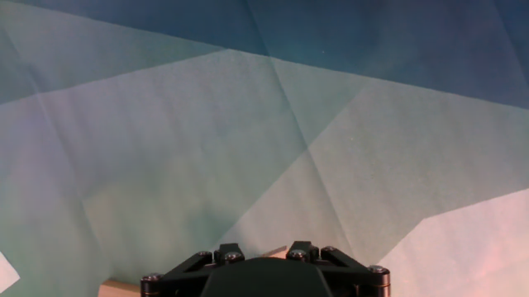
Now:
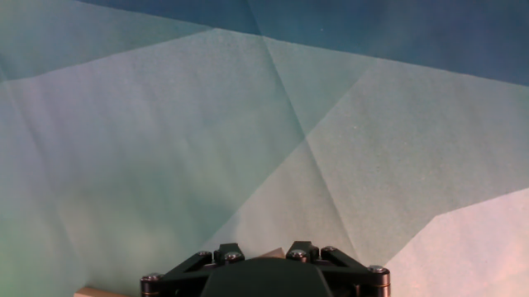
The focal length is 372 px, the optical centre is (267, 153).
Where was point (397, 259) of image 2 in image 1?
[388, 257]
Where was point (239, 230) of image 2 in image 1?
[245, 230]
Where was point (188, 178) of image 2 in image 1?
[201, 183]
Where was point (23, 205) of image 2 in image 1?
[51, 206]
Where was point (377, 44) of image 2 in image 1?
[372, 65]
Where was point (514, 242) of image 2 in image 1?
[493, 243]
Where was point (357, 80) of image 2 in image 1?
[354, 97]
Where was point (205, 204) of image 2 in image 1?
[217, 206]
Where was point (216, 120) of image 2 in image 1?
[228, 131]
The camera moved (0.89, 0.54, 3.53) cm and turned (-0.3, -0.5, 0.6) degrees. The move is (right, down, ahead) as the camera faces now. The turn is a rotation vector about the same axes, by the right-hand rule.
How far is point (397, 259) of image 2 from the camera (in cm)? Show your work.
Match in image 1: (388, 257)
Lens distortion: small
With the camera's turn undone = (388, 257) rotated by (0.3, 0.5, -0.6) degrees = (392, 254)
Shift in x = 392 - 397 = -5 px, too small to triangulate
Depth ~ 30.7 cm
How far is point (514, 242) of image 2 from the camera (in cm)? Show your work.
Match in image 1: (493, 243)
Lens distortion: small
With the camera's turn undone = (493, 243) rotated by (0.3, 0.5, -0.6) degrees = (498, 239)
Shift in x = 498 - 514 = -16 px
Pixels from centre = 498 - 267 = 231 px
Depth = (focal length * move right - pixels from centre * move ahead) / shift = (372 * 0.89 - 231 * 3.53) / (-16) = (331.08 - 815.43) / (-16) = -484.35 / (-16) = 30.3 cm
